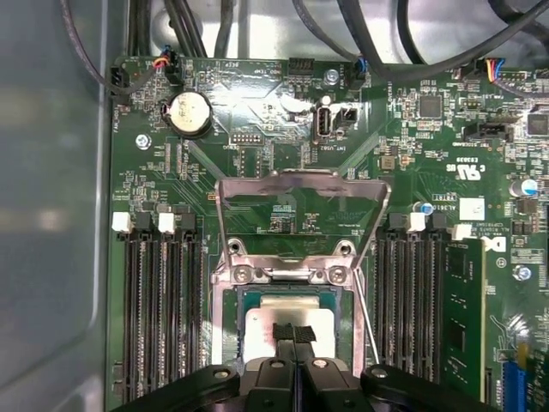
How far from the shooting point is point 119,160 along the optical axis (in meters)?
0.171

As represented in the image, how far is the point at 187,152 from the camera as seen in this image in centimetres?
17.3

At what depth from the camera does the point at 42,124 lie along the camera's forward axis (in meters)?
0.123

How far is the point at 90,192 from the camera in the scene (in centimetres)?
15.9

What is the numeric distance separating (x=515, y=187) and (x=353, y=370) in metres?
0.126

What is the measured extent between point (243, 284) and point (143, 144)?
0.283 ft

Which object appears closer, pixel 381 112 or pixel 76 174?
pixel 76 174

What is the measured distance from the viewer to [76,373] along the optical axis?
0.148 m

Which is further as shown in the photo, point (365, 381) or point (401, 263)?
point (401, 263)

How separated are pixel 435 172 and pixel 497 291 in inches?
2.77

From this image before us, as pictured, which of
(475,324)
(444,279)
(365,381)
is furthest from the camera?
(444,279)

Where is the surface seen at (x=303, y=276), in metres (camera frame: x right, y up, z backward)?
(0.014, -0.033, -0.168)

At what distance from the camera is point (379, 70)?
0.511 ft

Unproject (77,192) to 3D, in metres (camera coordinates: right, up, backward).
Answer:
(-0.086, 0.008, -0.147)

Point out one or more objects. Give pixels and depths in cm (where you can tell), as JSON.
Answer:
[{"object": "cpu", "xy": [262, 331], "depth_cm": 16.4}, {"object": "load plate", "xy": [300, 177]}]

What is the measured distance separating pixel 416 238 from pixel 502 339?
0.241ft

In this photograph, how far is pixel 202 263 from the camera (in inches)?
6.72

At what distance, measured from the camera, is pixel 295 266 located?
16.9 centimetres
